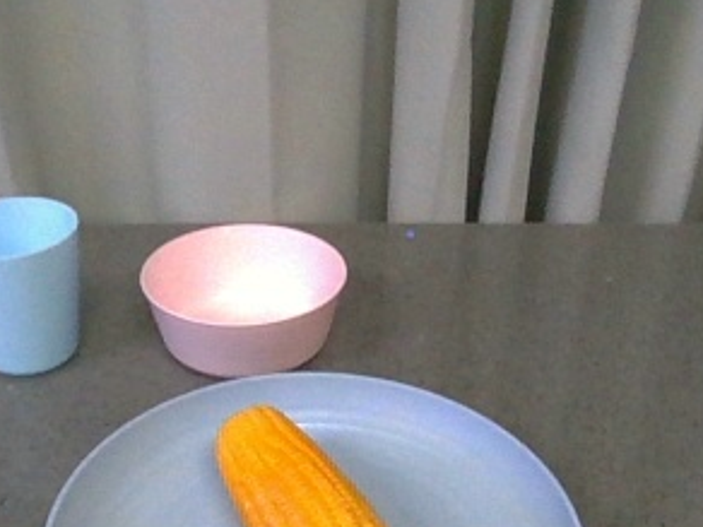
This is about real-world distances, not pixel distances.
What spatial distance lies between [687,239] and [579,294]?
139 millimetres

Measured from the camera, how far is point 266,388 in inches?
19.34

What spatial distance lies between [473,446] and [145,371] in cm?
20.4

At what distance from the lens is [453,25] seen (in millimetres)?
655

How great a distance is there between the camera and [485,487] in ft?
1.464

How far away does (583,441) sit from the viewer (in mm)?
508

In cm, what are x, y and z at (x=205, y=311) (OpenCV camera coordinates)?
(-9.2, 3.1, 60.1)

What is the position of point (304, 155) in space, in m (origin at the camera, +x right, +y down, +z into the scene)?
(-0.035, -0.078, 0.716)

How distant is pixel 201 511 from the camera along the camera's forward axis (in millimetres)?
433

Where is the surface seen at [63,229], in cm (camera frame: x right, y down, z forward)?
(-16.6, -1.9, 54.6)

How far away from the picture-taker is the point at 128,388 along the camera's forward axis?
1.766 ft

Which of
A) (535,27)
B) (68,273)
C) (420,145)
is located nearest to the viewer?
(68,273)

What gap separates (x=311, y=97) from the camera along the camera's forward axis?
0.696 meters

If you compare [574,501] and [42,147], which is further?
[42,147]

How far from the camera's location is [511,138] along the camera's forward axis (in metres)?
0.708

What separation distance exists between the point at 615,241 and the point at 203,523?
16.76 inches

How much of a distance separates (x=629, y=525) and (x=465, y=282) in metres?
0.248

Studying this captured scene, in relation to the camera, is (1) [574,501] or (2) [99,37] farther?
(2) [99,37]

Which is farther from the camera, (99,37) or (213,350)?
(99,37)

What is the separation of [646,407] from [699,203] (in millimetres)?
290

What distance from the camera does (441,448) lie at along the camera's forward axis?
46.9 centimetres

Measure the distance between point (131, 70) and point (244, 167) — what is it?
0.347ft

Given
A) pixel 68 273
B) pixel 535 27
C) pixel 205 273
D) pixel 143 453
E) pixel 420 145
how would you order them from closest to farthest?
pixel 143 453 → pixel 68 273 → pixel 205 273 → pixel 535 27 → pixel 420 145
